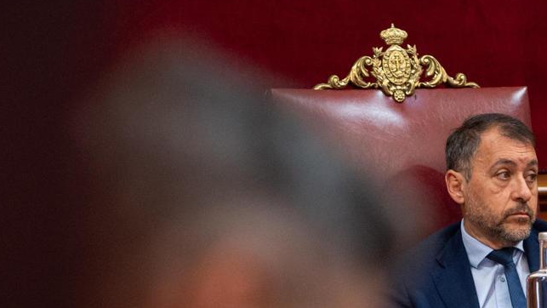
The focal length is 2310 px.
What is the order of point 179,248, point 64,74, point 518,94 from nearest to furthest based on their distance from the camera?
point 64,74
point 179,248
point 518,94

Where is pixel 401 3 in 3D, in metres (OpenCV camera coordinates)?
(0.44, -0.52, 7.94)

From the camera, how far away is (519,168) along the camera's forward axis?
7.22 meters

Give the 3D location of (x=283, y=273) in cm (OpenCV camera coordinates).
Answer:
(0, 6, 108)

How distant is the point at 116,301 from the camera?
0.95 m

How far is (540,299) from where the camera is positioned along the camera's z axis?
501cm

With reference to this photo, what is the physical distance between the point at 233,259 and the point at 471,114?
6.41 meters

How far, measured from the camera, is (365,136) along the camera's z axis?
719 cm

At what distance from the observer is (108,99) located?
1.00 m

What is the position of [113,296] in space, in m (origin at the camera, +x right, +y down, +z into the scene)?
(-0.07, 0.06, 0.95)

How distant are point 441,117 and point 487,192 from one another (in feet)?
1.34

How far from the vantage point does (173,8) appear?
782 centimetres

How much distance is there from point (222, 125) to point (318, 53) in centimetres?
679

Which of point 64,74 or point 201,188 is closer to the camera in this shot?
point 64,74

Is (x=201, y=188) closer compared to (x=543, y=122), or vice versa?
(x=201, y=188)

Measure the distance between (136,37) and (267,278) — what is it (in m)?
0.16

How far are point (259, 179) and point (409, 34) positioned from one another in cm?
688

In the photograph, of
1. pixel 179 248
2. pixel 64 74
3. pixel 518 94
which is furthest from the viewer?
pixel 518 94

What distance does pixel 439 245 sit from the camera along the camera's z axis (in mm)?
7068

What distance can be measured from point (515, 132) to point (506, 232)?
385 millimetres

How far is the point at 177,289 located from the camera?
101 cm

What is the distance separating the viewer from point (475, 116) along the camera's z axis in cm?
726
